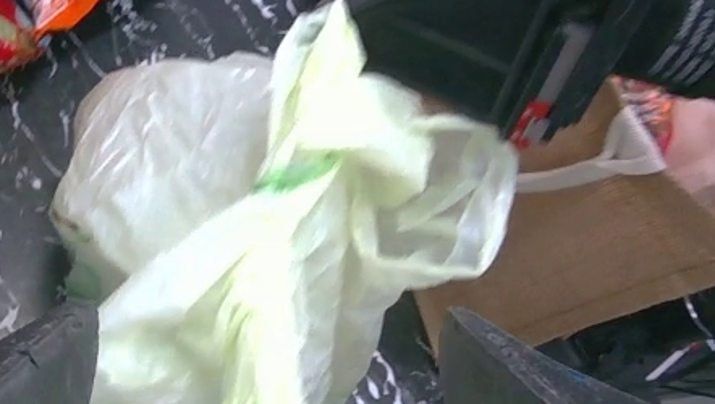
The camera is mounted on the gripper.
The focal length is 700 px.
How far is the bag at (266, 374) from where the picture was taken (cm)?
18.5cm

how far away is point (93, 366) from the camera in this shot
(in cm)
13.9cm

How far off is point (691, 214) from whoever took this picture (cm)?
37.5cm

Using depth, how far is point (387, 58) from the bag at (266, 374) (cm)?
13.7cm

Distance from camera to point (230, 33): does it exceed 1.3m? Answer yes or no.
no

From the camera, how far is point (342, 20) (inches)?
10.2in

